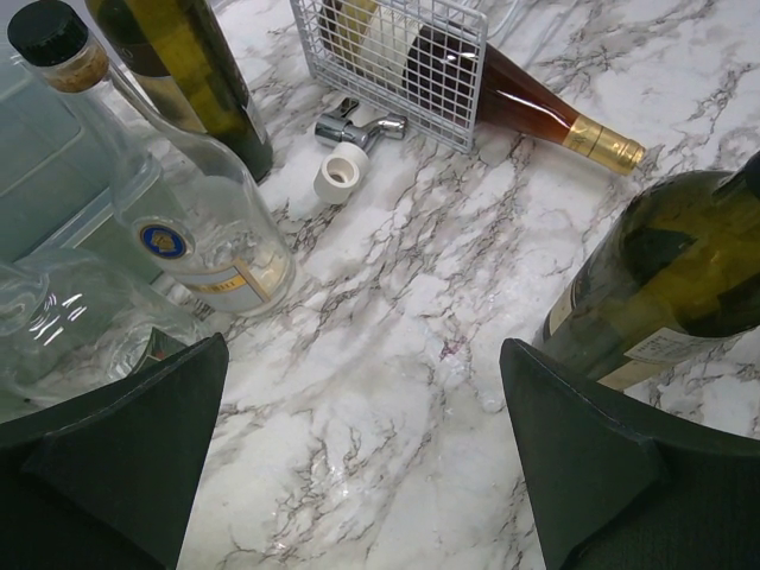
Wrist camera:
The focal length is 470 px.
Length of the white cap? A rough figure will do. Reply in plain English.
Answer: A ruler laid along the white cap would read about 0.06m.
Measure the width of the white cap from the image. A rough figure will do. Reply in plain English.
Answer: The white cap measures 0.04m across.
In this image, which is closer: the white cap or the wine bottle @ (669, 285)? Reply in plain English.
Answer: Looking at the white cap and the wine bottle @ (669, 285), what sits nearer the lens is the wine bottle.
